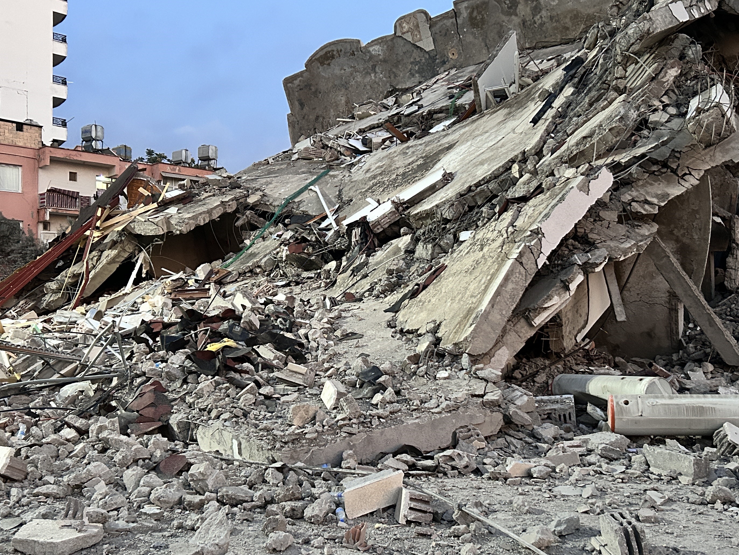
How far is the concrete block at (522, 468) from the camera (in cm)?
479.7
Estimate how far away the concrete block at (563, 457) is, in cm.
500.0
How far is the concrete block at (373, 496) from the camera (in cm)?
385.4
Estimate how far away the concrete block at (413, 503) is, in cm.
377.9
